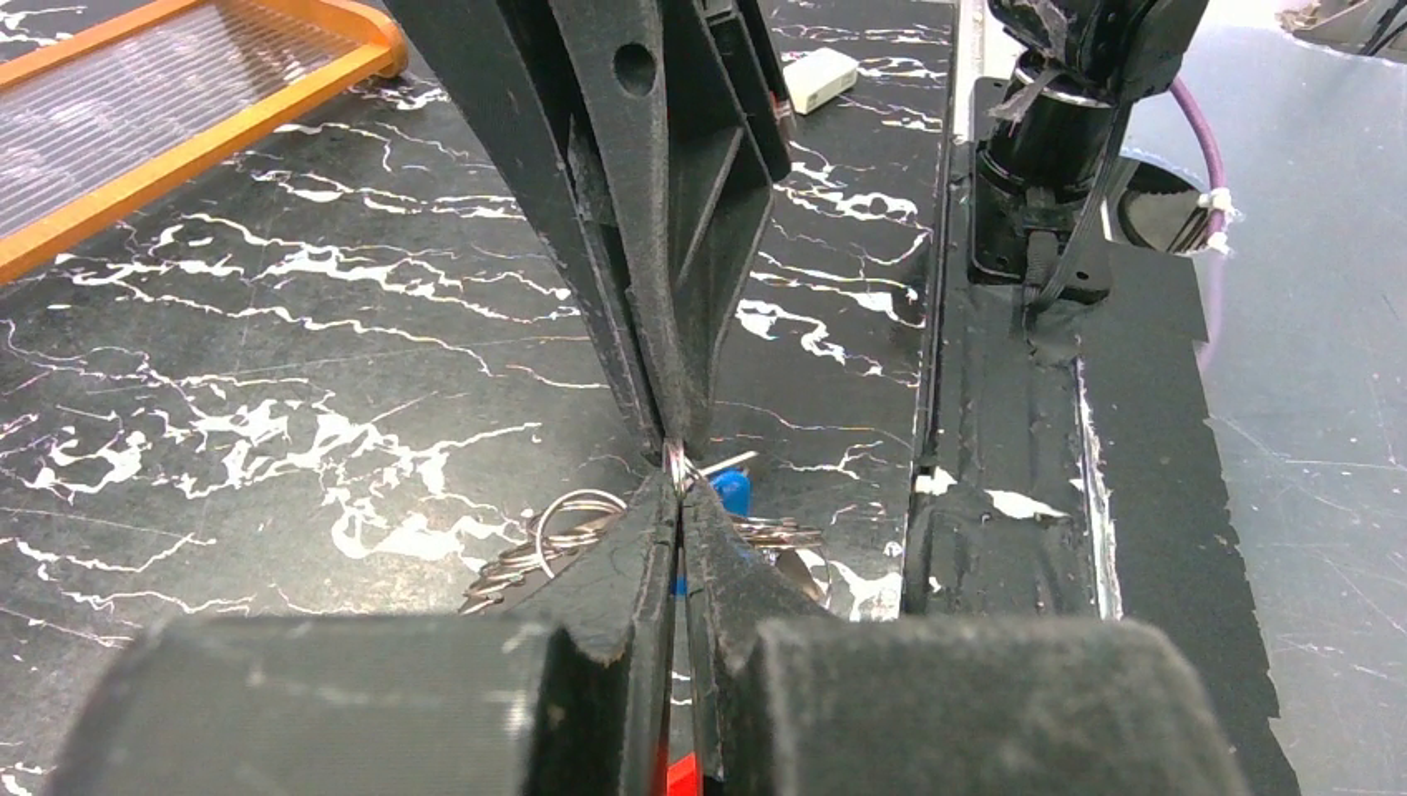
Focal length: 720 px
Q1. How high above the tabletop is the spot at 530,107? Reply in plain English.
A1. Its height is 17.5 cm.

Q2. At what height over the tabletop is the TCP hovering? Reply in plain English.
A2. I'd estimate 12.1 cm.

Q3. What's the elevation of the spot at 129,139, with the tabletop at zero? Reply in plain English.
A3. Its height is 1.7 cm.

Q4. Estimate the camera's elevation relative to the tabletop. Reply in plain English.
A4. It's 25.1 cm up.

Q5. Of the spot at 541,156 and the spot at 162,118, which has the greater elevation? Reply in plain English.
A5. The spot at 541,156 is higher.

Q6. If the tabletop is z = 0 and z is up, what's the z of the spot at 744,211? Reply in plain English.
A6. Its height is 13.5 cm.

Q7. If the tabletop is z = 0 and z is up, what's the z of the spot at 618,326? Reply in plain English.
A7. Its height is 14.2 cm.

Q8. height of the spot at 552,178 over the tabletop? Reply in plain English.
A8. Its height is 16.4 cm.

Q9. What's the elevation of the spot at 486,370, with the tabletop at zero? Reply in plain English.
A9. It's 0.0 cm up.

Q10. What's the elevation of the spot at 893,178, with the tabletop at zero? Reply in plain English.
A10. Its height is 0.0 cm.

